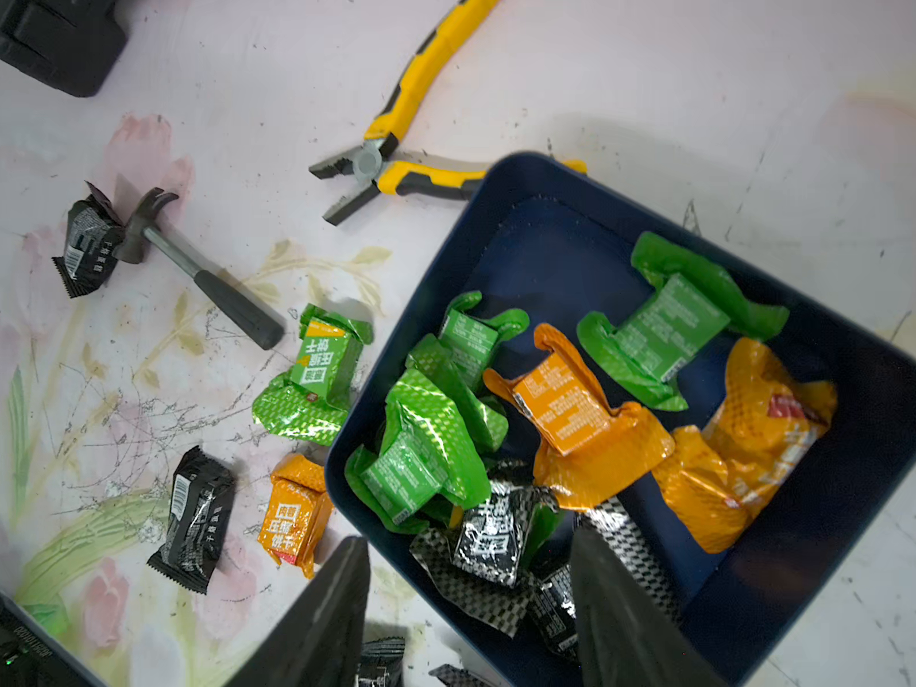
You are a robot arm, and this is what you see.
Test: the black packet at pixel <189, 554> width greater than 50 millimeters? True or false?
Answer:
false
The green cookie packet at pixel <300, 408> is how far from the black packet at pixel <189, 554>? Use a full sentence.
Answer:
The straight-line distance between the black packet at pixel <189, 554> and the green cookie packet at pixel <300, 408> is 136 millimeters.
